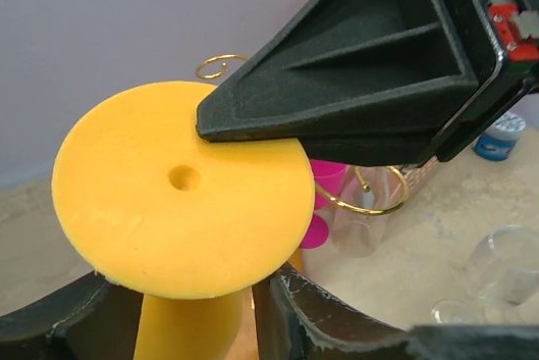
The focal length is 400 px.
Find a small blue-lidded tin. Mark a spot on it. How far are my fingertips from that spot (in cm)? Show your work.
Where the fingertips would meet: pixel (199, 246), depth ≈ 14.8 cm
Small blue-lidded tin: pixel (495, 145), depth ≈ 70.7 cm
Ahead = object depth - fingertip depth = 70.7 - 14.8 = 55.9 cm
Right of the fingertips ≈ 50.3 cm
Down from the fingertips ≈ -8.7 cm
Distance = √(ahead² + right² + down²) = √(55.9² + 50.3² + (-8.7)²) = 75.7 cm
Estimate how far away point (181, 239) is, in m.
0.100
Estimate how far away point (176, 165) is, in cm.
11.3
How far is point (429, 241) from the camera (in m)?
0.620
